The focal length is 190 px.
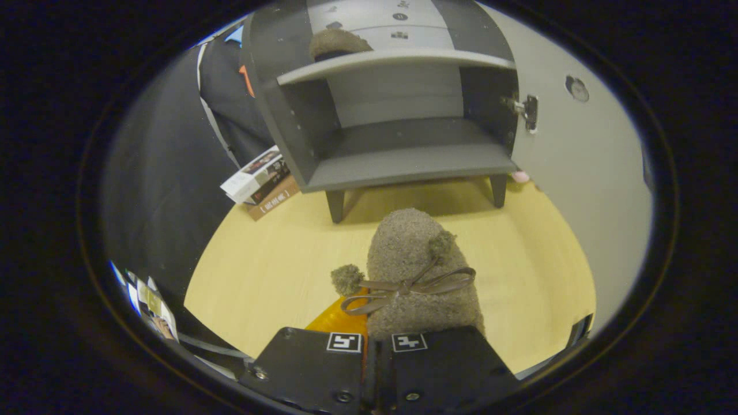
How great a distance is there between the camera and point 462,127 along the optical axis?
1.102ft

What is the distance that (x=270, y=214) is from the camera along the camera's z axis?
0.483m

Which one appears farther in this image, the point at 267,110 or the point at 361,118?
the point at 361,118

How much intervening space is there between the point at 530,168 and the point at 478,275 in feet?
0.636

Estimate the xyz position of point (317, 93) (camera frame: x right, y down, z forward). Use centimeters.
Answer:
(-11.9, -28.7, 29.7)

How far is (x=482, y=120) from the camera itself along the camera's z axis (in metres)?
0.301

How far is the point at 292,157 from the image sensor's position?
0.255 metres

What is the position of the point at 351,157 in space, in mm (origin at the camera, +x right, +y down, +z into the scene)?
(-41, -118, 320)

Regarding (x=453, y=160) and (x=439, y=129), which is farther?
(x=439, y=129)

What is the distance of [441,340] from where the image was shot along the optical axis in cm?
6.1

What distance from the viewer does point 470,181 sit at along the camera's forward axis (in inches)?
15.81

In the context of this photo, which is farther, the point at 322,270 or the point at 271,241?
the point at 271,241

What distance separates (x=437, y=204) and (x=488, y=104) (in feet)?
0.851

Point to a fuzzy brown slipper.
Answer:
(416, 271)

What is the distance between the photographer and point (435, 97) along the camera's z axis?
35.8cm

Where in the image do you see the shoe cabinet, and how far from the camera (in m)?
(398, 168), 0.266 m

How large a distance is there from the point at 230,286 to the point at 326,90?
55.5 cm

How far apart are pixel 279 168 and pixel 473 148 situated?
0.506m

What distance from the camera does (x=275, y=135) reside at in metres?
0.223
